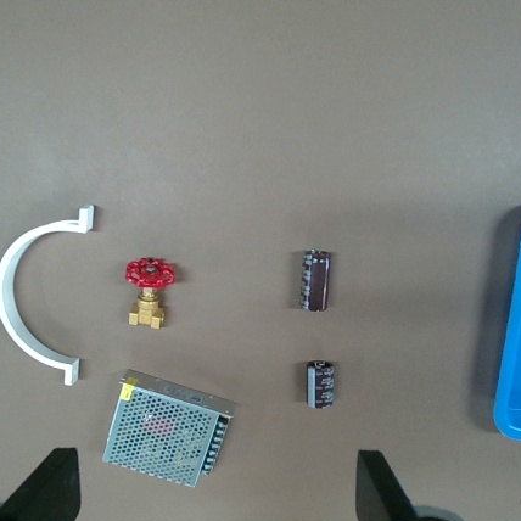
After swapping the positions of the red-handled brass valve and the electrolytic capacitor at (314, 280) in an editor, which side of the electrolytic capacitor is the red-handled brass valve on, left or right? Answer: Right.
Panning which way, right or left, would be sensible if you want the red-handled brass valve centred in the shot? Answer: Left.
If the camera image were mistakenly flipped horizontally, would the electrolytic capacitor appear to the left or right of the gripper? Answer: Left.
